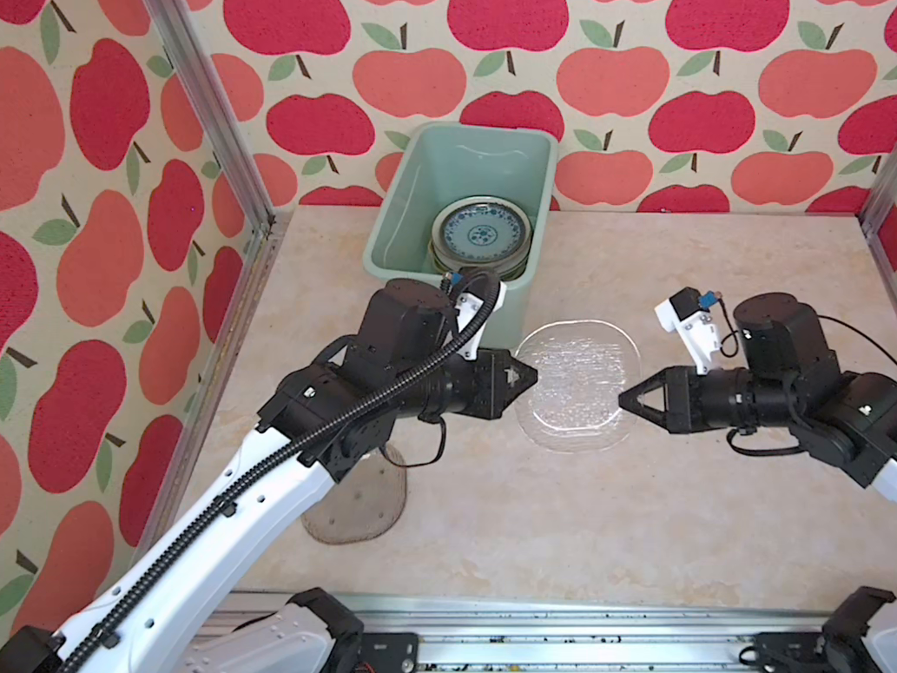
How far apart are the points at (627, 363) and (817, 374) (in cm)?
20.3
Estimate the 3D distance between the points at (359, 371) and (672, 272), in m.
0.74
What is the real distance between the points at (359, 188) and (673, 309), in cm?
76.4
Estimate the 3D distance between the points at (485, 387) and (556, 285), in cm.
54.7
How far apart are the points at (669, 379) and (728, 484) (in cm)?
35.2
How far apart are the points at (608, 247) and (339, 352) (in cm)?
72.2
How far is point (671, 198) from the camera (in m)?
1.25
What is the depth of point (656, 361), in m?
1.04
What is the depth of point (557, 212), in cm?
126.8
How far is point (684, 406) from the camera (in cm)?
61.1
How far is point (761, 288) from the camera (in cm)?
112.9
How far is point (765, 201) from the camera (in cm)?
126.6
